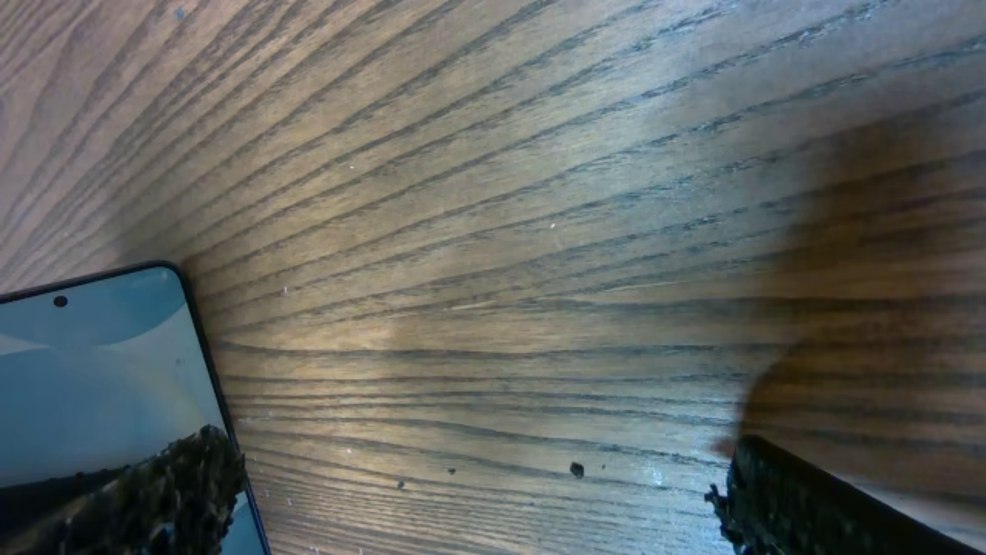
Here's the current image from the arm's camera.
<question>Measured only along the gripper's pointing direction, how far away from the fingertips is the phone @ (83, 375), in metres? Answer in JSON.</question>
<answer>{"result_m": 0.064}</answer>
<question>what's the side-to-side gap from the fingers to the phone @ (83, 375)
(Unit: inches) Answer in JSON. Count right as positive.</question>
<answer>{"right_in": -5.4}</answer>
